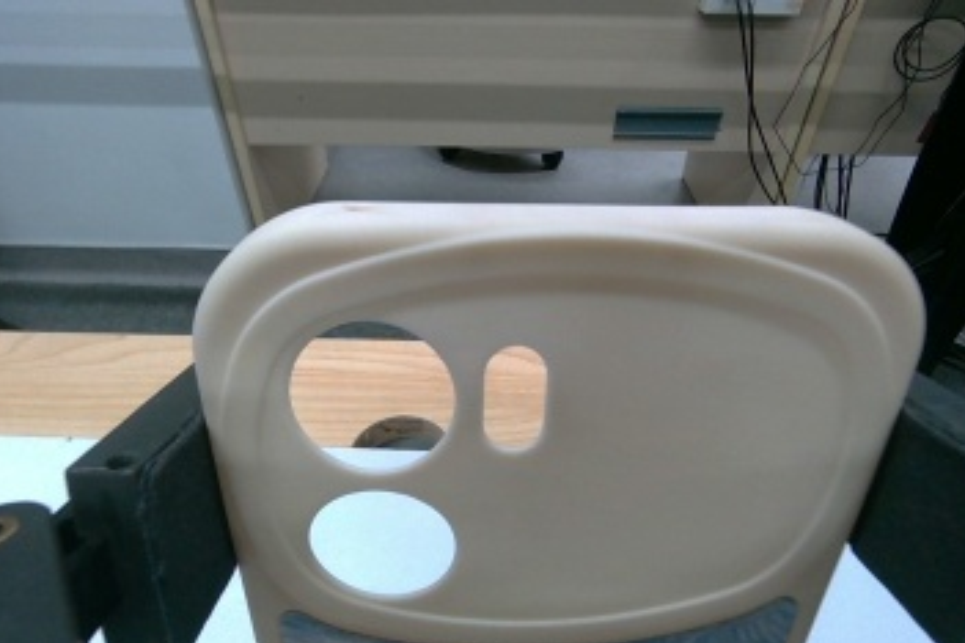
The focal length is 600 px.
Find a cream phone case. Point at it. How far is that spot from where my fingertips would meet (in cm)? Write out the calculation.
Where the fingertips would meet: pixel (529, 363), depth ≈ 11.2 cm
Cream phone case: pixel (617, 413), depth ≈ 6.9 cm
Ahead = object depth - fingertip depth = 6.9 - 11.2 = -4.3 cm
Right of the fingertips ≈ 0.7 cm
Down from the fingertips ≈ 0.3 cm
Straight-line distance = √(ahead² + right² + down²) = √((-4.3)² + 0.7² + 0.3²) = 4.4 cm
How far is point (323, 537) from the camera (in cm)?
23.5
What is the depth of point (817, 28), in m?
1.09
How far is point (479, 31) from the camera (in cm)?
111.9
